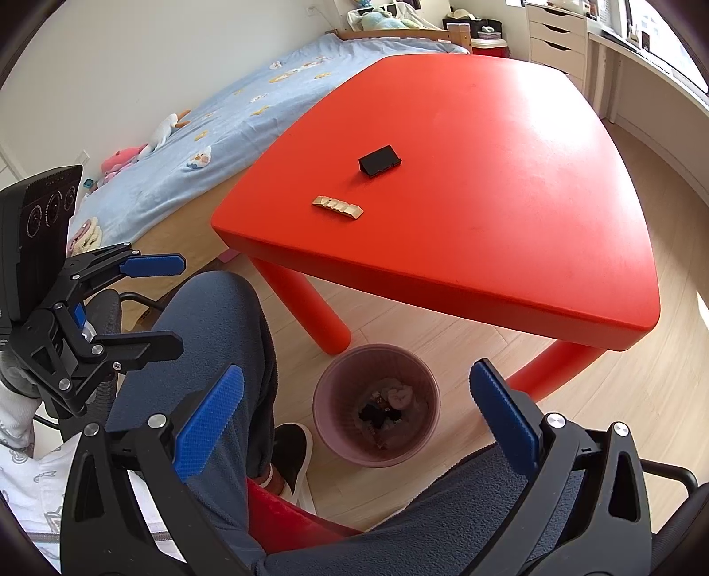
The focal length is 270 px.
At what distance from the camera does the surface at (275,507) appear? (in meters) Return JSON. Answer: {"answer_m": 0.233}
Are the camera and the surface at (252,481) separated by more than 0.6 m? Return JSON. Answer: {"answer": false}
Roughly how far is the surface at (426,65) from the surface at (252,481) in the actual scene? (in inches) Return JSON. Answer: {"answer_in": 33.0}
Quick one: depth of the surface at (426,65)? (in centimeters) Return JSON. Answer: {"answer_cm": 47.0}
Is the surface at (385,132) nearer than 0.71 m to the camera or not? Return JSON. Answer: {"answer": true}
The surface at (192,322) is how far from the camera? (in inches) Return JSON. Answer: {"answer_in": 9.6}
